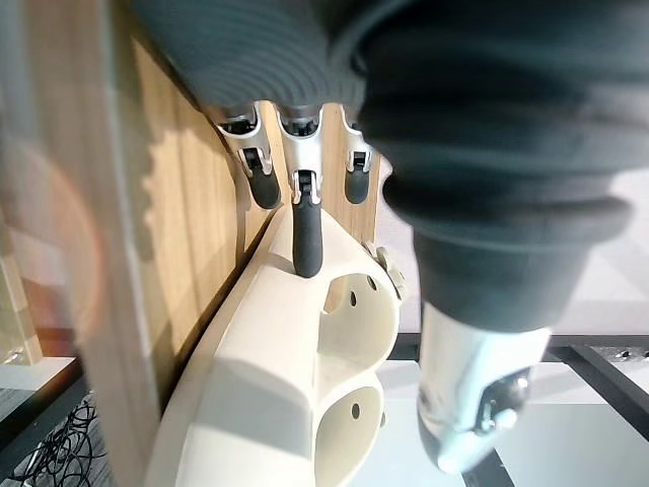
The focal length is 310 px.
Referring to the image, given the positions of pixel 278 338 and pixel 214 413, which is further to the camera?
pixel 278 338

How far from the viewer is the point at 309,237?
138mm

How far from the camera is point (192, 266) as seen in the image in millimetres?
96

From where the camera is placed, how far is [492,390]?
0.061 m

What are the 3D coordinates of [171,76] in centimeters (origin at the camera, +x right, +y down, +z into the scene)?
(-3.6, -3.9, 6.9)

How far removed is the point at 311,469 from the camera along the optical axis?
2.56 inches

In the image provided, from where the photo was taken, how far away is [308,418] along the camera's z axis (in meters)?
0.071

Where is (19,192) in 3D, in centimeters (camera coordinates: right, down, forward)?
(-9.1, -1.7, 8.8)

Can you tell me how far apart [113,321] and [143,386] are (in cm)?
1.8

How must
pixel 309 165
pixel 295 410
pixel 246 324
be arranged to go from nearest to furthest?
pixel 295 410
pixel 246 324
pixel 309 165

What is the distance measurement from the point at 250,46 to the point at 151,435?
0.088m

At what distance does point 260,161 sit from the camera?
4.63 inches

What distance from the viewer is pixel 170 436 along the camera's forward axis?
0.061 meters

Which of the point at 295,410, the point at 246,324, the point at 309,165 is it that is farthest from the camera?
the point at 309,165

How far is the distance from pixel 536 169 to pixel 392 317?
0.152 meters

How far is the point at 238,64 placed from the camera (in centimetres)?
5.8

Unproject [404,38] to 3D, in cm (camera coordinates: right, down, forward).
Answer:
(0.9, -2.7, 3.9)

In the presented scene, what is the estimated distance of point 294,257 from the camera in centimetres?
14.4

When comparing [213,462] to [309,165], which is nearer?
[213,462]

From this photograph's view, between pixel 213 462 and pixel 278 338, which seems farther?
pixel 278 338

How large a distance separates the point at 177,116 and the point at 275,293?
0.065 meters

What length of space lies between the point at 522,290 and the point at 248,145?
0.095 m

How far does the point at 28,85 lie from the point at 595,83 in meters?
0.085
